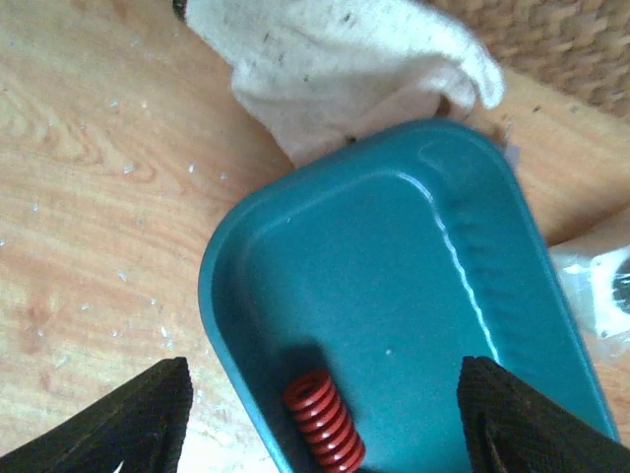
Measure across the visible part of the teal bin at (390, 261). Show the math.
Real size ≈ 16.3 cm
Edge pixels: (236, 389), (550, 265)
Apparent size = √((550 − 236)² + (389 − 265)²) = 338 px
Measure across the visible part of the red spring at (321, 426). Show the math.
Real size ≈ 2.6 cm
Edge pixels: (304, 435), (347, 414)
Apparent size = √((347 − 304)² + (435 − 414)²) = 48 px
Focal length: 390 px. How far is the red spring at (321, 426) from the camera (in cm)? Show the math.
Depth = focal length × real size ÷ apparent size = 390 × 2.6 ÷ 48 = 21.1 cm
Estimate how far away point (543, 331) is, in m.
0.214
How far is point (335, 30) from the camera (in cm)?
20.4
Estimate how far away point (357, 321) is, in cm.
23.9
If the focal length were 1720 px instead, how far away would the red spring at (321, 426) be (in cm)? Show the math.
Depth = focal length × real size ÷ apparent size = 1720 × 2.6 ÷ 48 = 93.2 cm
